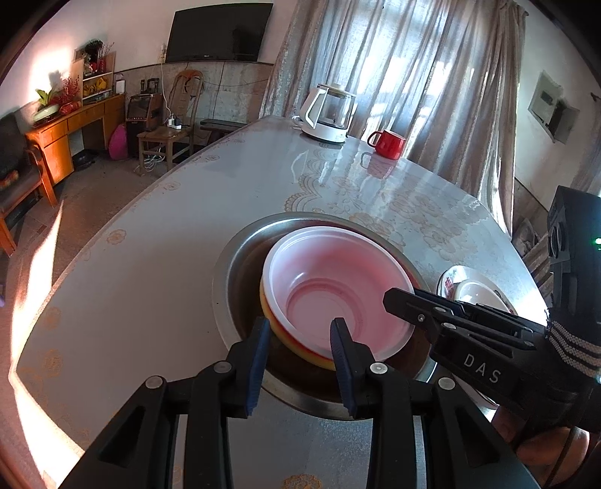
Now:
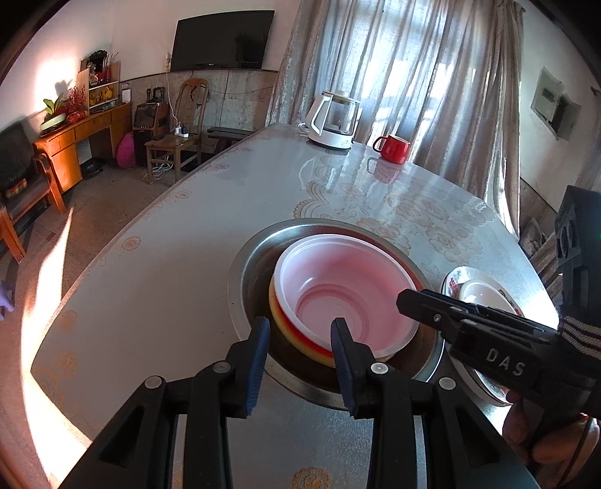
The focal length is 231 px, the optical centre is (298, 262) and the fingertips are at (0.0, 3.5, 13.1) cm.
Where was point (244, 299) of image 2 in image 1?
[229, 296]
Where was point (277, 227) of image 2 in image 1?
[267, 220]
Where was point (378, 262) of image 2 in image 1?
[374, 257]
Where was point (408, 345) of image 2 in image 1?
[406, 345]
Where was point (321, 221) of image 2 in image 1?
[313, 216]
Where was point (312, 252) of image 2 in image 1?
[304, 246]
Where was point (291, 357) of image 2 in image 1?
[279, 361]
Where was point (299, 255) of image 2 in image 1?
[290, 249]
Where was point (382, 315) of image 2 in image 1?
[377, 313]
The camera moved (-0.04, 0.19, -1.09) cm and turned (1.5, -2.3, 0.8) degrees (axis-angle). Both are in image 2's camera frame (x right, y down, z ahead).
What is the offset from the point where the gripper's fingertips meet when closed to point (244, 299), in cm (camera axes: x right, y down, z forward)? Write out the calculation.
In image 1: (229, 296)
Lens distortion: small
With the camera's turn undone = (229, 296) rotated by (-1.5, 2.3, -0.8) degrees = (239, 303)
Shift in x = 239 − 244 = -5 px, too small to triangulate
Depth by eye ≈ 14.6 cm
Right of the camera ≈ -3.6 cm
Down from the camera ≈ 2.4 cm
From the fingertips = (right, down, depth) − fingertips = (-3.6, 2.4, 14.6) − (0.0, 3.5, 13.1) = (-3.6, -1.1, 1.5) cm
Between the fingers? no
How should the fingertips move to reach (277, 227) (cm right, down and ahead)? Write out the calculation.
In image 1: (267, 220)
Lens distortion: small
With the camera's turn undone = (267, 220) rotated by (-1.5, 2.3, -0.8) degrees = (276, 227)
Shift in x = 276 − 277 = -1 px, too small to triangulate
Depth by eye ≈ 20.0 cm
Right of the camera = (x − centre x) × depth ÷ focal length = (277 − 298) × 20.0 ÷ 231 = -1.8 cm
Down from the camera = (y − centre y) × depth ÷ focal length = (227 − 262) × 20.0 ÷ 231 = -3.0 cm
From the fingertips = (right, down, depth) − fingertips = (-1.8, -3.0, 20.0) − (0.0, 3.5, 13.1) = (-1.8, -6.5, 6.9) cm
Between the fingers? no
